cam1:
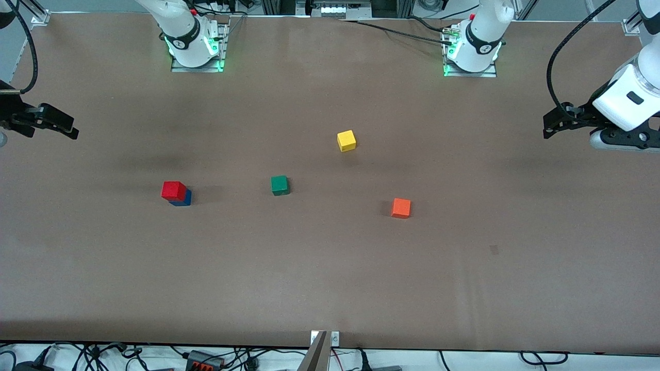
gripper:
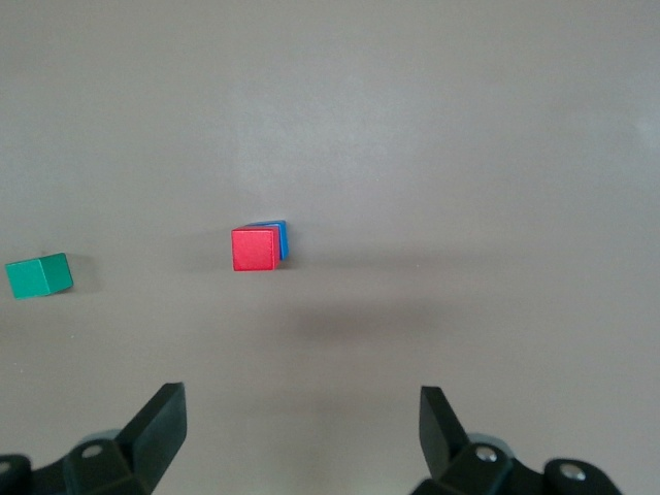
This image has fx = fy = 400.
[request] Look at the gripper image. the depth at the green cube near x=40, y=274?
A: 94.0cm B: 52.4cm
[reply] B
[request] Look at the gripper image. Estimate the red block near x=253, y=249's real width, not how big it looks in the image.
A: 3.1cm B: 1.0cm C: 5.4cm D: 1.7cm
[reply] C
